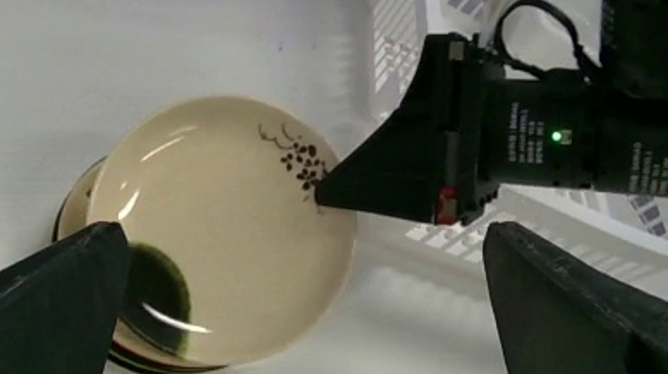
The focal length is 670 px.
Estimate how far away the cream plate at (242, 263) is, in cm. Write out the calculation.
True span ≈ 14.9 cm
Edge pixels: (160, 113), (276, 352)
Span in pixels = √((276 − 160)² + (352 − 113)²) = 266 px
Depth = focal length × true span ÷ span in pixels = 670 × 14.9 ÷ 266 = 37.5 cm
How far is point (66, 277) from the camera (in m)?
0.117
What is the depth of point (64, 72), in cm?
50.0
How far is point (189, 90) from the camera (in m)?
0.557
